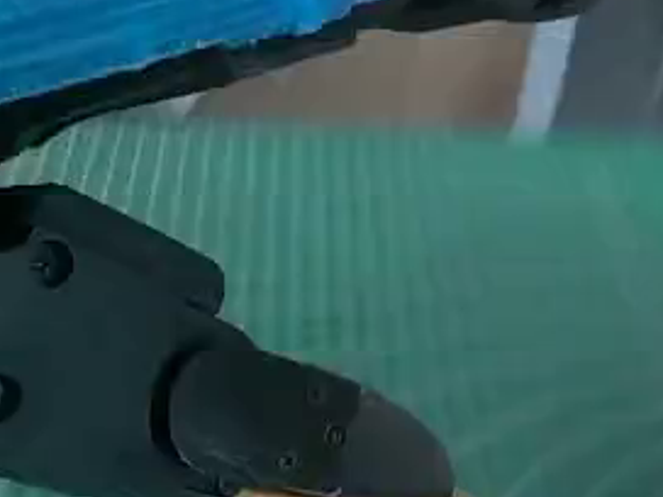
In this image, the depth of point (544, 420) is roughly 314 mm.
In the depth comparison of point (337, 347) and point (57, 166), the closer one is point (337, 347).
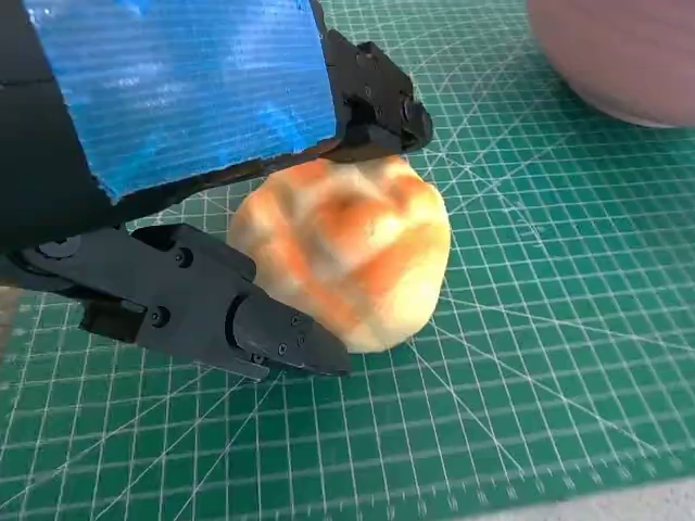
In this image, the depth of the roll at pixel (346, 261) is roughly 123 mm.
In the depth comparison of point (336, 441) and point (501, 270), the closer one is point (336, 441).
